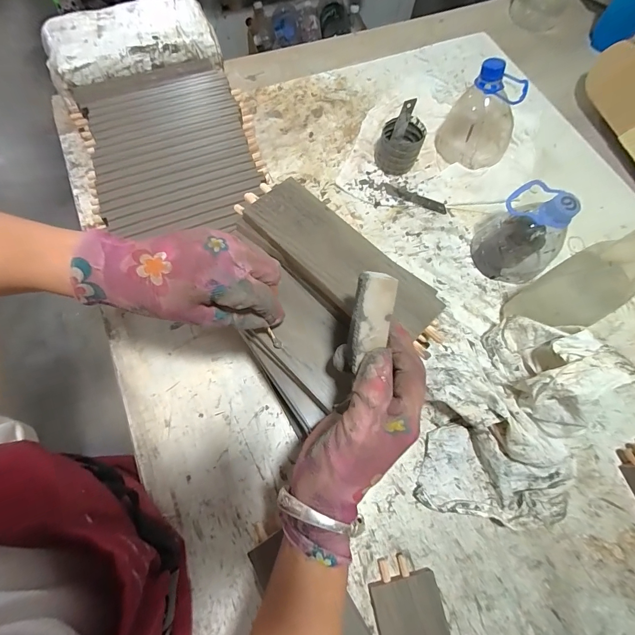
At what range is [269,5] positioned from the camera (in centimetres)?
137.3

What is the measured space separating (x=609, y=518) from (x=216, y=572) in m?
0.44

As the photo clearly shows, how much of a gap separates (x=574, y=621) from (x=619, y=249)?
38.1 centimetres

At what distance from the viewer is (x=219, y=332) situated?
45.8cm

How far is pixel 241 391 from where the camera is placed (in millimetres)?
428

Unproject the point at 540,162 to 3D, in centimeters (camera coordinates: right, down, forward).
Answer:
(36.8, -25.6, 58.3)

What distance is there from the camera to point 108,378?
4.459ft

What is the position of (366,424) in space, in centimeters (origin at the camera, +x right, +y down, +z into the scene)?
(2.9, 6.5, 21.5)

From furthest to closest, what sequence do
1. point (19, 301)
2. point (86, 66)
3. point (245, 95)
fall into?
point (19, 301) → point (245, 95) → point (86, 66)

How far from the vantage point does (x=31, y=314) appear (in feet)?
4.84

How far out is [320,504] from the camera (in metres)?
0.23

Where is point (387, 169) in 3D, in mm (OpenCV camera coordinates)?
(111, -235, 562)

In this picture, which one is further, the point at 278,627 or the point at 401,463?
the point at 401,463

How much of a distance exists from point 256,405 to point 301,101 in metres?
0.53

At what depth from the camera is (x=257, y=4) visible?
1.34 metres

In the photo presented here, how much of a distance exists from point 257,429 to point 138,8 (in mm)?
656

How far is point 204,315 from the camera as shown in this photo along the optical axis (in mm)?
273

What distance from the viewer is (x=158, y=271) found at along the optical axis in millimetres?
252

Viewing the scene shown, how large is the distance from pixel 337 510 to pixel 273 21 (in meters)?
1.63

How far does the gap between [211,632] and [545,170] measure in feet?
2.50

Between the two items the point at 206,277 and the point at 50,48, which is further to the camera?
the point at 50,48

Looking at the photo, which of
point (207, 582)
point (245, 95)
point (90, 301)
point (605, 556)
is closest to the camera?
point (90, 301)

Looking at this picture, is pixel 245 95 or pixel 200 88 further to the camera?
pixel 245 95
